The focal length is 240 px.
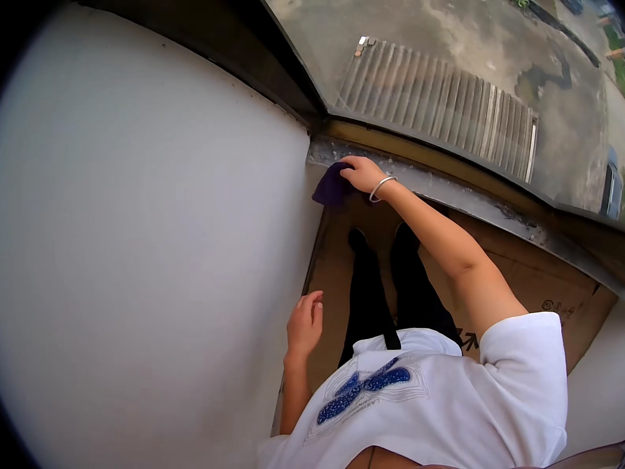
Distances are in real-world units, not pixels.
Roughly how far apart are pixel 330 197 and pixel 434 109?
4.639 meters

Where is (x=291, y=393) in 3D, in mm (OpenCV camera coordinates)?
(-47, 296, 382)

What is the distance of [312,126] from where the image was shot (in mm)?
497

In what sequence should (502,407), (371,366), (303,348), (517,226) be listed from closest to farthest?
(502,407)
(371,366)
(303,348)
(517,226)

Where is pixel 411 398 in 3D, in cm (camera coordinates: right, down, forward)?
(10.1, 17.3, 19.6)

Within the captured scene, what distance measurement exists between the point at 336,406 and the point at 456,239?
0.995ft

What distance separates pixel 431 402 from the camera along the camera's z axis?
177mm

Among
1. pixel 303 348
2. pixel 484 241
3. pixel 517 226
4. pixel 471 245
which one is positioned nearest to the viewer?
pixel 471 245

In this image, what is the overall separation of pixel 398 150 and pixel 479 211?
0.885 ft

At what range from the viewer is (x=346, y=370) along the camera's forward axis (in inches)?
14.82

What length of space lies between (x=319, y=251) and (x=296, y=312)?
0.894 m

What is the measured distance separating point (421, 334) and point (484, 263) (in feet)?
0.837

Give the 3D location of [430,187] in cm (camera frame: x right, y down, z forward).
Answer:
(28.8, -12.1, 53.5)

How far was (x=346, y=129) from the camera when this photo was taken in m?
0.531

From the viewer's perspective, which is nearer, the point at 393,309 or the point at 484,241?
the point at 393,309

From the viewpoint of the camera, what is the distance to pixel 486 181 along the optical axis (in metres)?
0.487

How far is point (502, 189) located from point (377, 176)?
1.243ft

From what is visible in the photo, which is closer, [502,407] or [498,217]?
[502,407]

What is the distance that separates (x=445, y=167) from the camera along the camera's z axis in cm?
51.1

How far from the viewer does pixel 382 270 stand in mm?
1171

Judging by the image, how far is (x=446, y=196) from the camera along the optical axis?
1.750 ft

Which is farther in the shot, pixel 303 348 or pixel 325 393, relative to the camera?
pixel 303 348

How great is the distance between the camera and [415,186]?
1.790 feet
